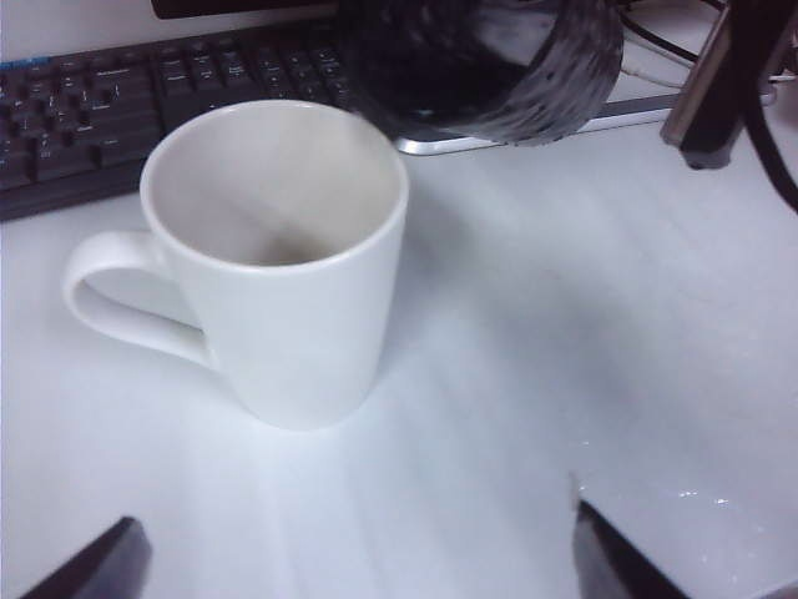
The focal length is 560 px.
To line up with the keyboard located at (x=89, y=111), the gripper must shift left.
In the wrist camera image, the vertical offset of the keyboard located at (x=89, y=111) from the gripper's pointing line is 0.012 m up.
The remaining forward travel before the fingers are even with the keyboard located at (x=89, y=111) is 0.293 m.
